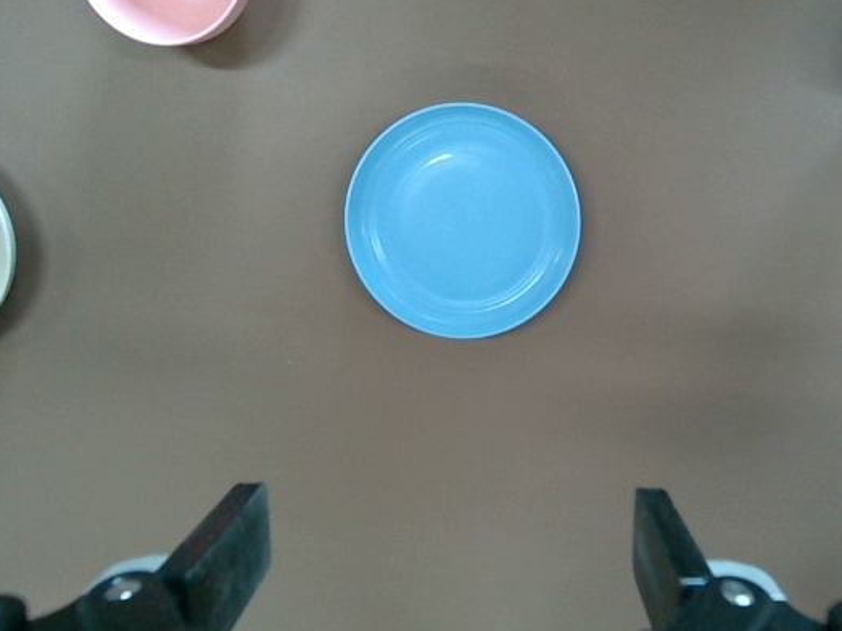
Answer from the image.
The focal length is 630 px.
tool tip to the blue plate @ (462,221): 15.6 in
